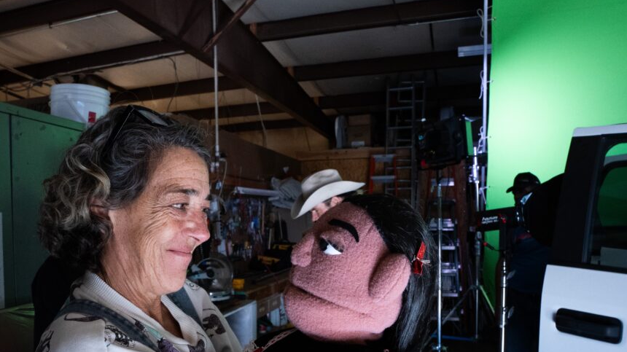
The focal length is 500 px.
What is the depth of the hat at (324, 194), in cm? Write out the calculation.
Edges: (294, 219), (349, 180)
Physical size ≈ 32.3 cm
Apparent size = sqrt((349 - 294)^2 + (219 - 180)^2) = 67 px
Depth = focal length * physical size / apparent size = 500 * 32.3 / 67 = 241.0 cm
